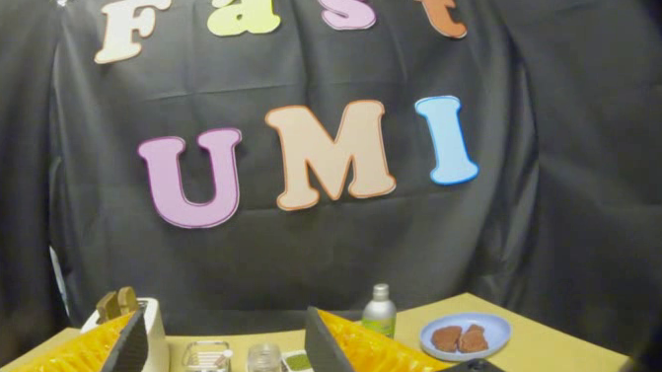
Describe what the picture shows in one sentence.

A yellowish table holds a toaster-like white object with brown slices, a bottle, small containers and a blue plate with brown patties, in front of a black backdrop with colourful letters, with two orange and black gripper fingers at the bottom.

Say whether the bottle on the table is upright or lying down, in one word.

Upright

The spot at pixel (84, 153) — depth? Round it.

29 inches

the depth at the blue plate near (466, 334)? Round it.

22 inches

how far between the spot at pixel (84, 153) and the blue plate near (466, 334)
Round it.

44 inches

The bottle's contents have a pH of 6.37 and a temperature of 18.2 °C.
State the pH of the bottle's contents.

pH 6.37

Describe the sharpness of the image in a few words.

Slightly soft and blurry

